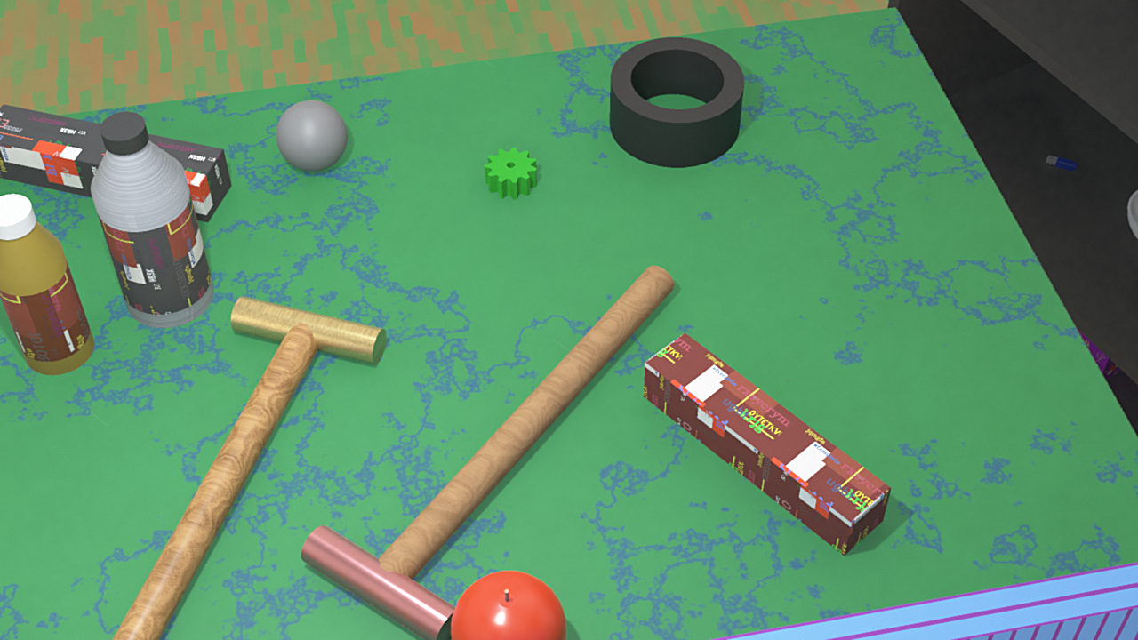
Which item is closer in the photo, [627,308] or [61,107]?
[627,308]

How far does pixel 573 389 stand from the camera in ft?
3.58

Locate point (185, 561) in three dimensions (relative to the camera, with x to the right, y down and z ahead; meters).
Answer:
(-0.243, 0.153, 0.991)

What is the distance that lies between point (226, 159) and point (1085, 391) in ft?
2.27

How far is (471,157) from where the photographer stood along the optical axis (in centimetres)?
127.8

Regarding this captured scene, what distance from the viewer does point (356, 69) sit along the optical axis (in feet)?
8.66

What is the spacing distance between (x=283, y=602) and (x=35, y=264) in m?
0.28

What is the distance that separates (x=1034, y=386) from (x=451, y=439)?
1.365ft

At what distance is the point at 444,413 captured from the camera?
110.0cm

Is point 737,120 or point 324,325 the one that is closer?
point 324,325

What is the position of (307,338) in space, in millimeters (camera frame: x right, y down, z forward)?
(-187, 13, 1116)

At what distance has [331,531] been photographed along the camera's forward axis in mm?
1006

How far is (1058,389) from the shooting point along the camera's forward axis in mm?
1113

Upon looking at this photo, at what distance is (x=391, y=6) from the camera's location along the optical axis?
2.75 meters

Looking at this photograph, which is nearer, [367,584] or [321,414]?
[367,584]

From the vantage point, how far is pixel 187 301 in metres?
1.14

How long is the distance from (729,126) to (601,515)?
14.83 inches
